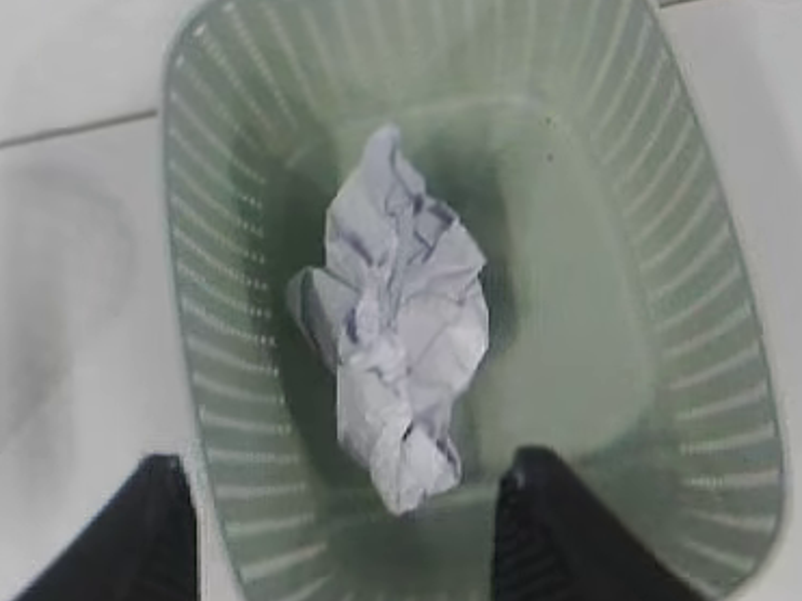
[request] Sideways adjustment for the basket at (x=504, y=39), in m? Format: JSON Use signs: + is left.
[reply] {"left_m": -0.063}
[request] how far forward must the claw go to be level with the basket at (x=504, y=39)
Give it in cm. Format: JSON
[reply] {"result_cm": 26.6}
